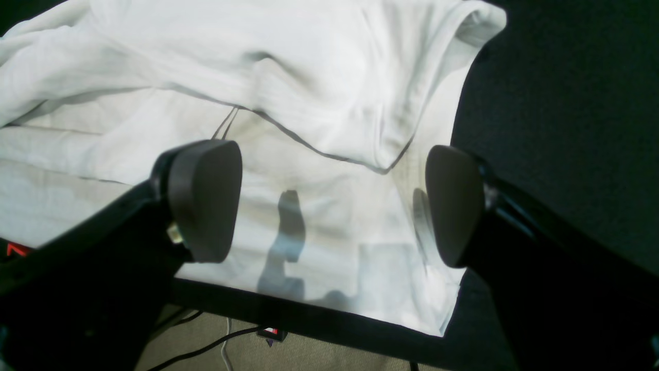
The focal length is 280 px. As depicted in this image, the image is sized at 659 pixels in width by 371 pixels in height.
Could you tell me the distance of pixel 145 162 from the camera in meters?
0.200

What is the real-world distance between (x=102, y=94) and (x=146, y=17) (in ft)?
0.229

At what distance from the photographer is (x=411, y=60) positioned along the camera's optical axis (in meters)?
0.159

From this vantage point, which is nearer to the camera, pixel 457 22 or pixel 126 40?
pixel 457 22

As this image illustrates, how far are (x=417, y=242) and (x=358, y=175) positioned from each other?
0.187 feet

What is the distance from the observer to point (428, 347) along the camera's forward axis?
188mm

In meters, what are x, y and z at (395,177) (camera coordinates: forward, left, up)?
(0.183, -0.042, 0.005)

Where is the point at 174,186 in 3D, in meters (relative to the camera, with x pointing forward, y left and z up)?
(0.068, 0.038, 0.000)

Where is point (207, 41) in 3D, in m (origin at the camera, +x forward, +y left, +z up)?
(0.186, 0.081, 0.096)

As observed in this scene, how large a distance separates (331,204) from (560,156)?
143 millimetres

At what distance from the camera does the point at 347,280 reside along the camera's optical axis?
18.9 cm

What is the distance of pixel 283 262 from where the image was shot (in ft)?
0.652

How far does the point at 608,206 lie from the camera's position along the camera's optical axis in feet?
0.545

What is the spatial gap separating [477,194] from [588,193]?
0.154 m

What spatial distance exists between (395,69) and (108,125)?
8.75 inches

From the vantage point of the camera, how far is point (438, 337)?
18.7cm

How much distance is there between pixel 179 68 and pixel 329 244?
0.159 metres

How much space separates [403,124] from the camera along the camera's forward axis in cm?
17.4

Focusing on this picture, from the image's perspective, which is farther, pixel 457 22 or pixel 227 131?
pixel 227 131

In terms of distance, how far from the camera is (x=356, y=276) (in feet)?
0.616

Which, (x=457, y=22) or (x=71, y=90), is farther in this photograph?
(x=71, y=90)
